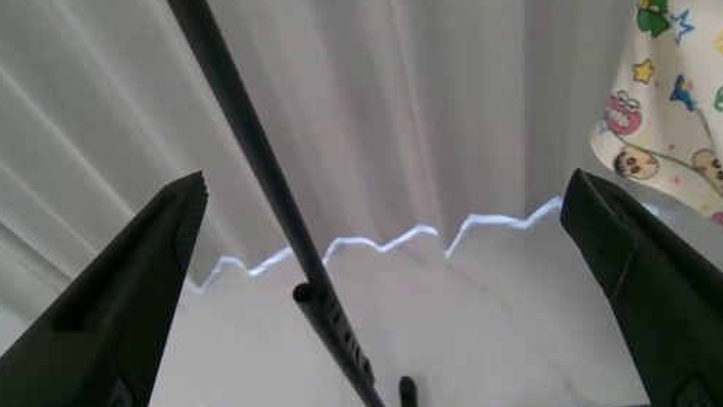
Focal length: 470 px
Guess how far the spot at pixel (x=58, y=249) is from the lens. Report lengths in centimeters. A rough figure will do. Around 132 centimeters
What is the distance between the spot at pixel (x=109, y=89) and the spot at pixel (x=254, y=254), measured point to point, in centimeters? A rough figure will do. Around 64 centimeters
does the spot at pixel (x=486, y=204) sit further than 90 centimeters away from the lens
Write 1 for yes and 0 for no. 1
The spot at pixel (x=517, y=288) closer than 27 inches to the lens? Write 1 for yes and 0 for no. 0
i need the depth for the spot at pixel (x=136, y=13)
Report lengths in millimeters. Around 879 millimeters
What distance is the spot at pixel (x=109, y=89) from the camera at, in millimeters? Around 992 millimeters
